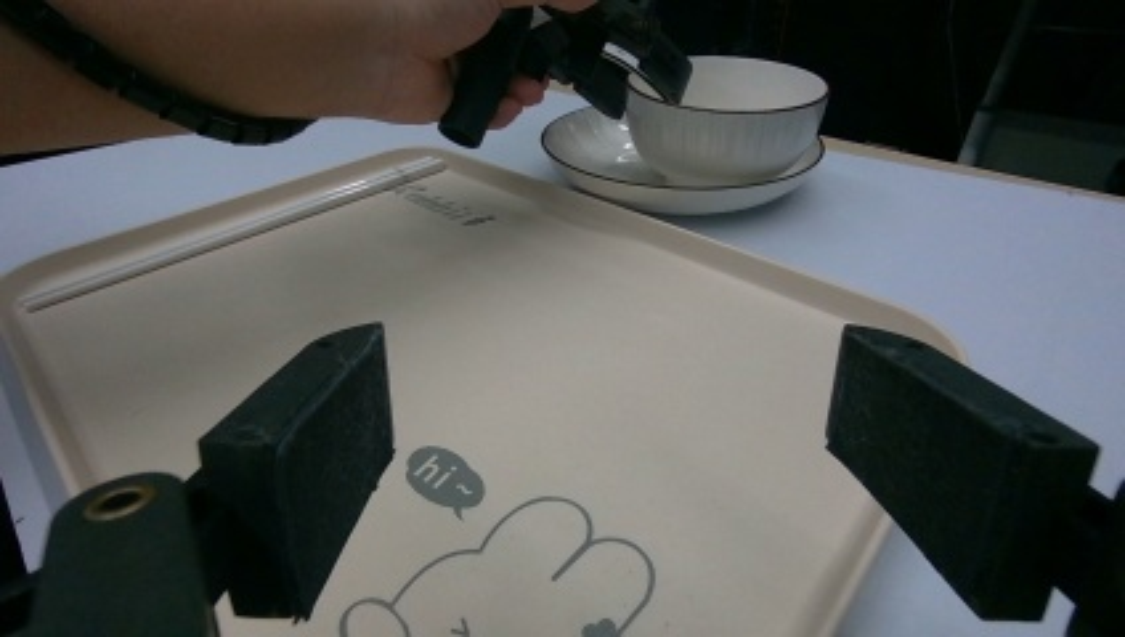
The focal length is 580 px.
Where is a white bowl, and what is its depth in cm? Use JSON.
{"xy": [733, 136], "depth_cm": 30.5}
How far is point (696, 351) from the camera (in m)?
0.244
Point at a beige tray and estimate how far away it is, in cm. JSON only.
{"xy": [614, 351], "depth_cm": 24.5}
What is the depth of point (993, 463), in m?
0.068
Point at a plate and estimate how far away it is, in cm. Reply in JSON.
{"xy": [587, 141], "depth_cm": 43.6}
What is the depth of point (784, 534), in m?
0.171
